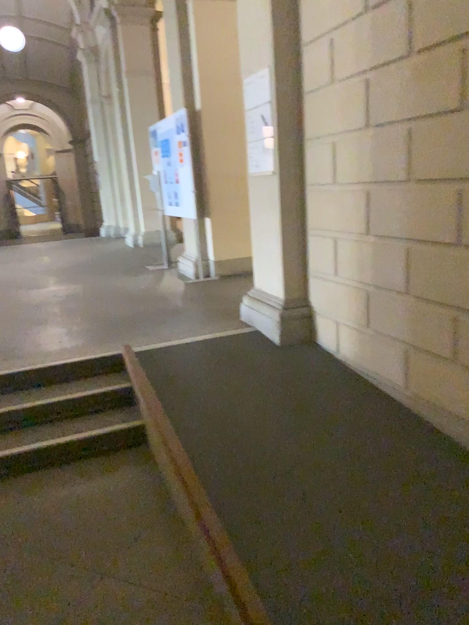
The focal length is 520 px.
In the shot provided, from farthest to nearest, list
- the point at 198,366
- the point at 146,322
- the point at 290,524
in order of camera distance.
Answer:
the point at 146,322 → the point at 198,366 → the point at 290,524

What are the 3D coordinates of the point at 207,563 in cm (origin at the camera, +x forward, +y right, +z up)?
(212, -11, -106)

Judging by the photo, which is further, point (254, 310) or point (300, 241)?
point (254, 310)

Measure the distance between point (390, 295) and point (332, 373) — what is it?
2.20 ft

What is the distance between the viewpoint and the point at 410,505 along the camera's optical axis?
207cm

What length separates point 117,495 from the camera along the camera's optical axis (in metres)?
2.66

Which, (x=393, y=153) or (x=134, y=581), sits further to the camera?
(x=393, y=153)

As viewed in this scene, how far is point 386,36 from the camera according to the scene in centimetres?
258

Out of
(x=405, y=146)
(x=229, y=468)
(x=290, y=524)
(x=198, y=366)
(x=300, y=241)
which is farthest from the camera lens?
(x=300, y=241)

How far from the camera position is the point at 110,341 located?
399 centimetres

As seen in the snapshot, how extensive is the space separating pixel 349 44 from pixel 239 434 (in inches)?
86.5

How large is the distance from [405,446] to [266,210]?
2.09 m

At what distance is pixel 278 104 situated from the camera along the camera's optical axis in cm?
346

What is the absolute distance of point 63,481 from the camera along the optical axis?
111 inches

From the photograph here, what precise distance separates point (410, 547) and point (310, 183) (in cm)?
235

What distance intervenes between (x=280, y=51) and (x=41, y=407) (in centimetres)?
279

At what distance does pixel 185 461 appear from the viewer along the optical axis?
7.65 ft

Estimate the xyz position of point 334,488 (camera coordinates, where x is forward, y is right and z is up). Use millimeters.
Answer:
(2186, 427, -771)

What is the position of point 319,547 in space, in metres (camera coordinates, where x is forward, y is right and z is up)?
(1.89, 0.32, -0.88)

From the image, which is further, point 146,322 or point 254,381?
point 146,322

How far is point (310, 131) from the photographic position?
337cm

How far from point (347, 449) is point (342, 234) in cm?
138

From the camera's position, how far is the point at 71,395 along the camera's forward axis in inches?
131
